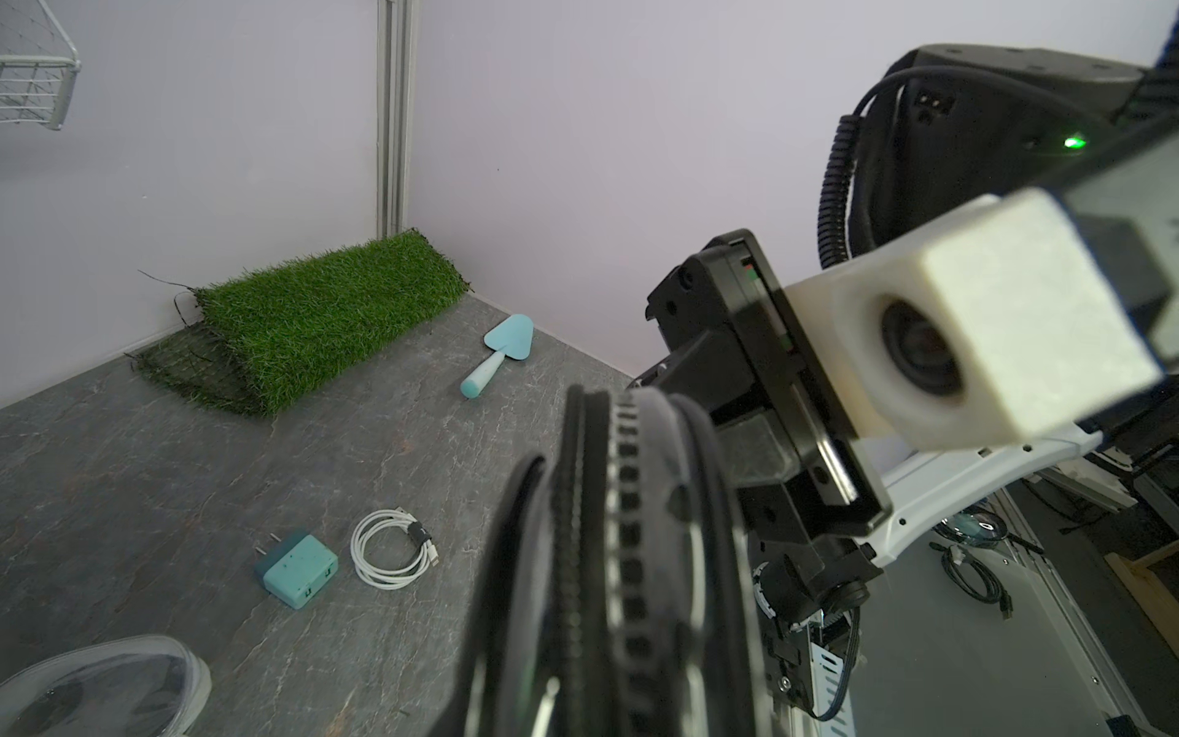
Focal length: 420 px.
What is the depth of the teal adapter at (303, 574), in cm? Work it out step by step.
Actual size ~ 4.9 cm
Opposite edges: (275, 548), (319, 589)
Size in the image = sqrt((319 - 275)**2 + (589 - 548)**2) = 60 px
Depth = focal length * actual size / size in the image = 420 * 4.9 / 60 = 34.3 cm
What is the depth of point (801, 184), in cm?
55.7
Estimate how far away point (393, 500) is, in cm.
43.1
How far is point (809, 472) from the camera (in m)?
0.108
